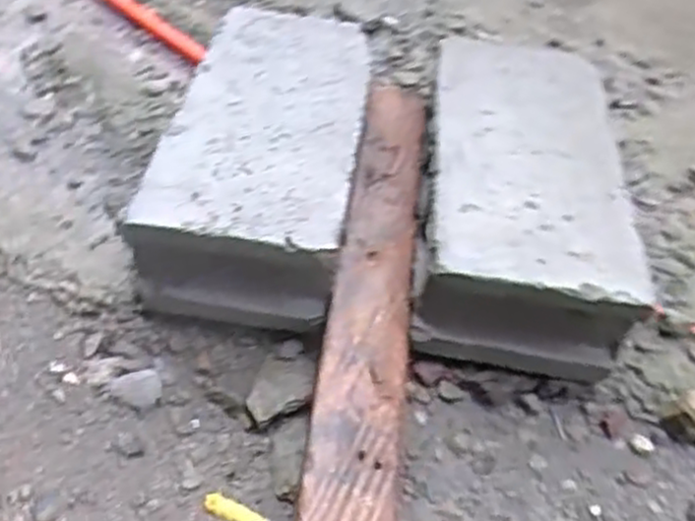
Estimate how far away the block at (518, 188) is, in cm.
84.4
